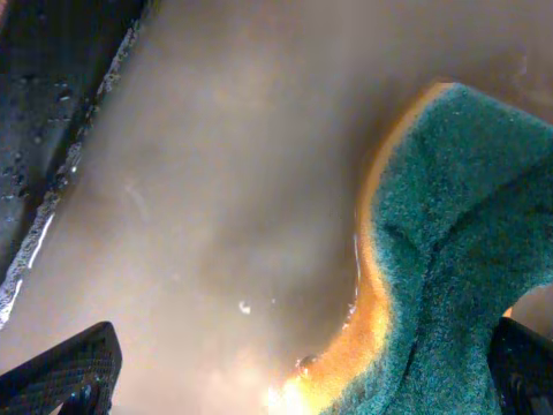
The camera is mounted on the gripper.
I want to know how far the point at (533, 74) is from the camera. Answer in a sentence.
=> I'd say 10.5 cm.
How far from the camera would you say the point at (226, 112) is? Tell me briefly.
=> Close to 10.6 cm.
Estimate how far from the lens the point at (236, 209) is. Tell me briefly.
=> 11.5 cm or so.
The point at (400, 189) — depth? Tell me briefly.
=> Estimated at 9.7 cm.
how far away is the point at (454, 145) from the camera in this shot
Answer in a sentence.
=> I'd estimate 9.4 cm.
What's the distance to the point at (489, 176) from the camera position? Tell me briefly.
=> Somewhere near 9.4 cm.
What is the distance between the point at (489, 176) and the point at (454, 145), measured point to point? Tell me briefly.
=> 1.2 cm
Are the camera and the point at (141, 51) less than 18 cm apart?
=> Yes
